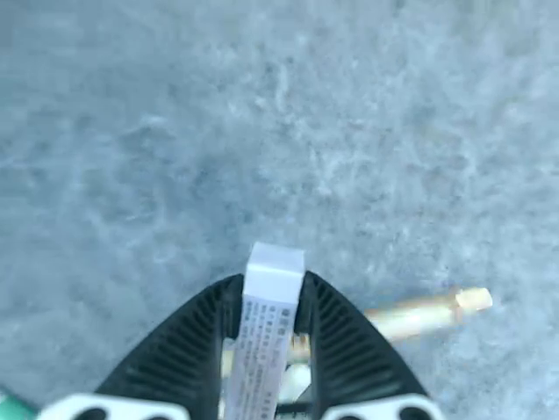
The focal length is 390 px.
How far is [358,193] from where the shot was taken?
13.5cm

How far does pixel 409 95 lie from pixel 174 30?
7.3cm

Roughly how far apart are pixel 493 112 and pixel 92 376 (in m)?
0.187

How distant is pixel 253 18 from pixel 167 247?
0.272ft

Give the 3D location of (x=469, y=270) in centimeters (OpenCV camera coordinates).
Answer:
(7.0, 2.2, 14.5)

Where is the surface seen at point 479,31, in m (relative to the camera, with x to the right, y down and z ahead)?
(0.058, -0.051, 0.113)

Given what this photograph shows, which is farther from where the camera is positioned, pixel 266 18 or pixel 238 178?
pixel 238 178

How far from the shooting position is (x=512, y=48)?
0.114 m

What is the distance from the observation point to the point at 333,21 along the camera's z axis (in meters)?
0.113

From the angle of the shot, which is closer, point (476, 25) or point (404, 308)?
point (476, 25)

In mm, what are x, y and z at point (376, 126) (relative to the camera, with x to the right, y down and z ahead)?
(31, -27, 125)

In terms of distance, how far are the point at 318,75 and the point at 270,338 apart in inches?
3.14

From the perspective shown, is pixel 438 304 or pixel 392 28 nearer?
pixel 392 28

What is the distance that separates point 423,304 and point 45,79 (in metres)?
0.148

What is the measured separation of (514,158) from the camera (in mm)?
127

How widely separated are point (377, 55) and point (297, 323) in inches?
3.24

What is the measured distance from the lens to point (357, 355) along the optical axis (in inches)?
3.54

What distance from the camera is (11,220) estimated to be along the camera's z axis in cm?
14.5

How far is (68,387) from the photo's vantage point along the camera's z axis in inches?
6.99

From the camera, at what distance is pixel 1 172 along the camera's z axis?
138 mm

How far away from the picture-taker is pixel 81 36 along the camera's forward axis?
0.118 metres
